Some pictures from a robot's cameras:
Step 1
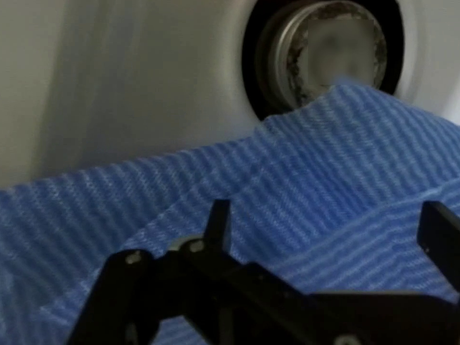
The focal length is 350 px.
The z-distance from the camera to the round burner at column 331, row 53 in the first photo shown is 17.6 centimeters.
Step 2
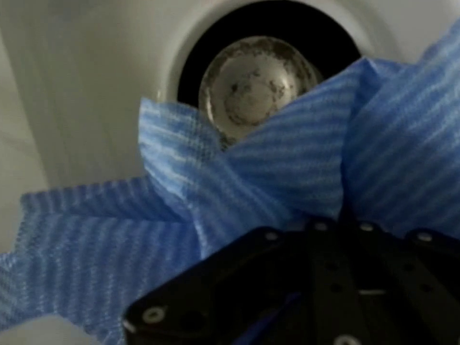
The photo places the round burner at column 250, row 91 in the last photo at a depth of 17.5 centimeters.
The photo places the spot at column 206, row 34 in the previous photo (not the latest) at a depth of 16.8 centimeters.
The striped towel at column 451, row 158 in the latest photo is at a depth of 11.9 centimeters.
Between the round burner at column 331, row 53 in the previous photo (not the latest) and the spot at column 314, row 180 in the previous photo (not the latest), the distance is 6.5 centimeters.
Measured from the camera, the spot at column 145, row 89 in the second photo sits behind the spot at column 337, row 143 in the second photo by 7.1 centimeters.
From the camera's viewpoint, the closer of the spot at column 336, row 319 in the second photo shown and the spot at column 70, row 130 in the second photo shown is the spot at column 336, row 319 in the second photo shown.
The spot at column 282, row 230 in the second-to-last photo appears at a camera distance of 16.9 centimeters.
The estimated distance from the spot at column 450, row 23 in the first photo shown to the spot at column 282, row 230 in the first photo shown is 15.9 centimeters.
